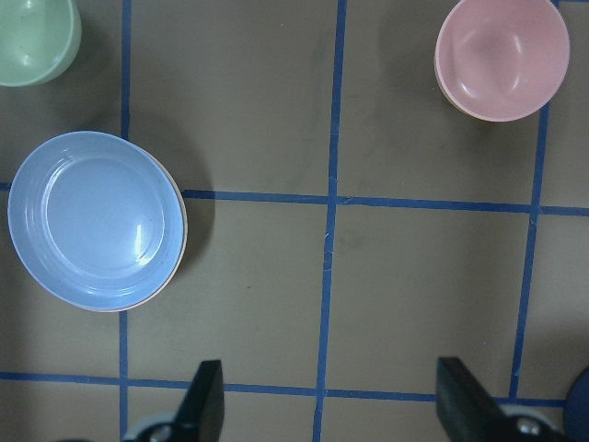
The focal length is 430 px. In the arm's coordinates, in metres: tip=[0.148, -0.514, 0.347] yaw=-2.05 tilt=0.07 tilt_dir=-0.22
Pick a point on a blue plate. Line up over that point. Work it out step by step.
Blue plate: pixel (97, 212)
Where the gripper would land: (312, 254)
Error right in the picture: about -0.252 m
Error up in the picture: about 0.057 m
Picture right, in the arm's axes = (cos(yaw), sin(yaw)) = (cos(-2.05), sin(-2.05)) = (-0.461, -0.887)
Picture up, in the arm's axes = (-sin(yaw), cos(yaw)) = (0.887, -0.461)
Move = error right * picture right + error up * picture up = -0.252 * (-0.461, -0.887) + 0.057 * (0.887, -0.461) = (0.167, 0.197) m
Target = tip + move = (0.148, -0.514) + (0.167, 0.197) = (0.315, -0.317) m
Length of the move = sqrt(0.167^2 + 0.197^2) = 0.258 m
Lined up already (within 0.02 m)? 0.258 >= 0.02, so no
